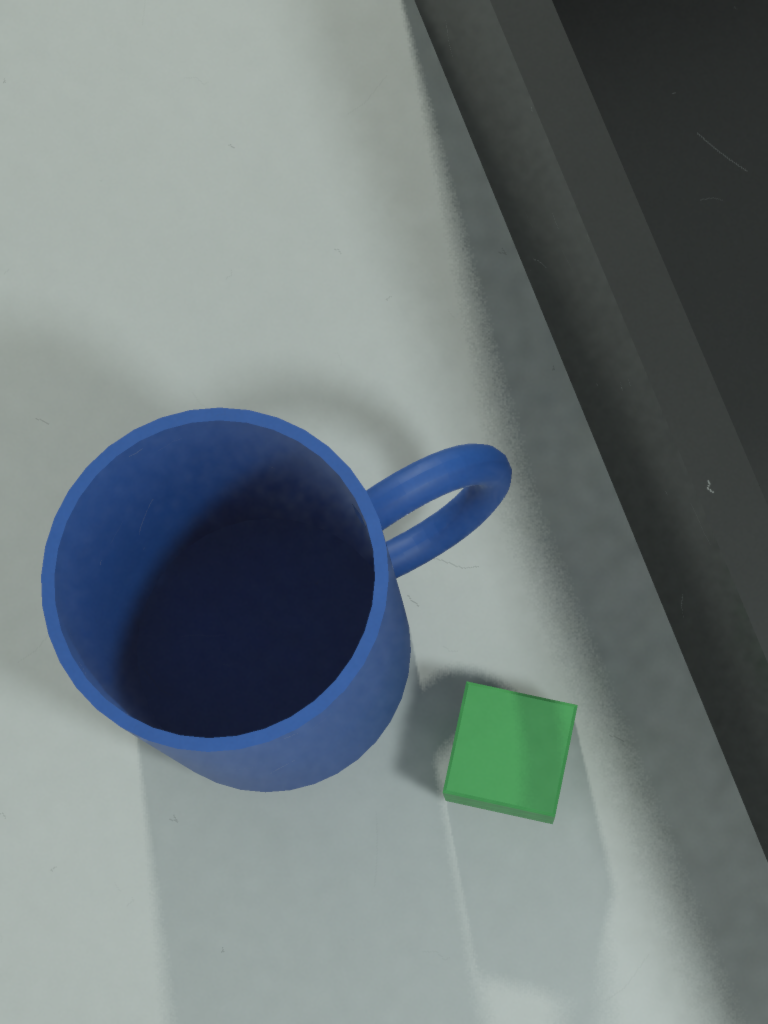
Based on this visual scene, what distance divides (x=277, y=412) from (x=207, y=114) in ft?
0.303

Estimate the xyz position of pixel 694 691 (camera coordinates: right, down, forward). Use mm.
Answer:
(84, 48, 552)

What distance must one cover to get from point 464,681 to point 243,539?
7.2 cm

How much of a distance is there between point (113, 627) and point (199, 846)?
68 mm

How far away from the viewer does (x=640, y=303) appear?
45.1 cm

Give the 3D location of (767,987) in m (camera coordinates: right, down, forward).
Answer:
(0.100, 0.124, 0.534)

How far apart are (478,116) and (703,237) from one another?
73 millimetres

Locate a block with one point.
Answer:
(509,752)

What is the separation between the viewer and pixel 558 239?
0.499m

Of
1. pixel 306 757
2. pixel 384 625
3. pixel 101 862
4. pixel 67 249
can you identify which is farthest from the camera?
pixel 67 249

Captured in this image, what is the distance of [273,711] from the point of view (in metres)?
0.553

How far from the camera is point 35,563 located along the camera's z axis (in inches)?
22.44

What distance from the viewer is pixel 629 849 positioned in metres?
0.544

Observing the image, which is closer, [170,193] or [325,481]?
[325,481]

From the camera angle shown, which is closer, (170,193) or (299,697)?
(299,697)

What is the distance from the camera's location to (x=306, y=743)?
0.474 metres

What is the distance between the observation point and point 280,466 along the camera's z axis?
0.498m

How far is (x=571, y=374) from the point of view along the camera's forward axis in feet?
1.854
